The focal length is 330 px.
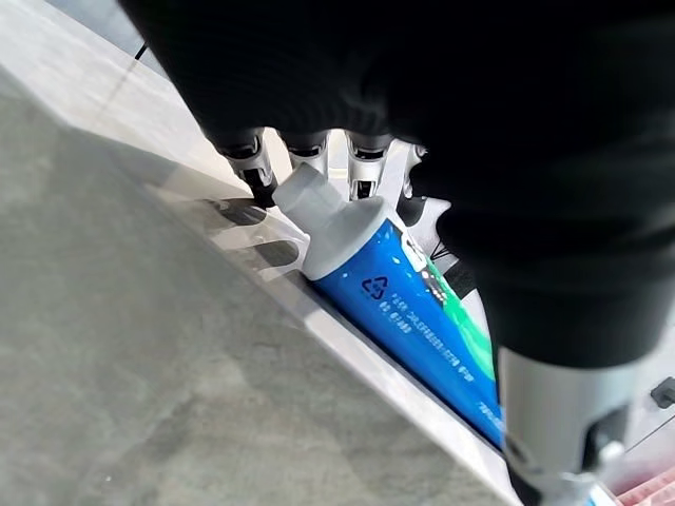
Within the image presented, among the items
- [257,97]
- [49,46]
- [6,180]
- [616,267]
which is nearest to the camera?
[616,267]

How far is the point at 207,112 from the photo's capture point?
7.6 centimetres

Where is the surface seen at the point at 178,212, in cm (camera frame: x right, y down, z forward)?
(-5.9, -2.2, 11.7)

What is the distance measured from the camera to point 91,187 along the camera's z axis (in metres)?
0.113

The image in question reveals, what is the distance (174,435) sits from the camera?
0.460 feet

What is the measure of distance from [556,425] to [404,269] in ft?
0.302

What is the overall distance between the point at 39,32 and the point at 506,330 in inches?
9.59

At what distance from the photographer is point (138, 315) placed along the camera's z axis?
0.413ft

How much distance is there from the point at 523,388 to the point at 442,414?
0.115 meters

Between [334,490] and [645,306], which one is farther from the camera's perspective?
[334,490]

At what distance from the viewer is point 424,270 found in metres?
0.160

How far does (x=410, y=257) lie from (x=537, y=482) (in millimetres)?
96

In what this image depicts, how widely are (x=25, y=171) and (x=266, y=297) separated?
91 mm

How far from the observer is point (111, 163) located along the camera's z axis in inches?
4.38

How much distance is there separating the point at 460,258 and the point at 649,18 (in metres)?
0.040

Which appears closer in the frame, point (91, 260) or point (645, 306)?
point (645, 306)

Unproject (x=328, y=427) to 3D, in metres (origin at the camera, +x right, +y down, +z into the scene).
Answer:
(-0.008, 0.067, 0.143)

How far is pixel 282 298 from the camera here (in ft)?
0.427

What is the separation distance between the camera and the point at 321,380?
13.8 centimetres

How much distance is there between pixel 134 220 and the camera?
4.57 inches

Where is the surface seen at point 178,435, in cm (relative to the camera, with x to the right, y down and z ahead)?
(-7.1, 6.9, 14.0)

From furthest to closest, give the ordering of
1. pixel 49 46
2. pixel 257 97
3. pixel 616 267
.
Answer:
pixel 49 46, pixel 257 97, pixel 616 267

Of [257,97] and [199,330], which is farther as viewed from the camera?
[199,330]
